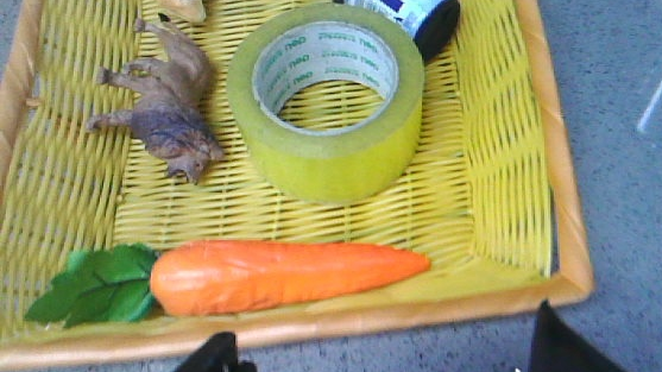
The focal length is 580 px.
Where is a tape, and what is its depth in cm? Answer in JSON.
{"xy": [307, 45], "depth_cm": 35.9}
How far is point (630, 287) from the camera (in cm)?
32.8
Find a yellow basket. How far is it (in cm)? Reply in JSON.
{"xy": [484, 200], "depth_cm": 33.1}
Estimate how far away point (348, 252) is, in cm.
30.2
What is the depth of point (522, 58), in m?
0.33
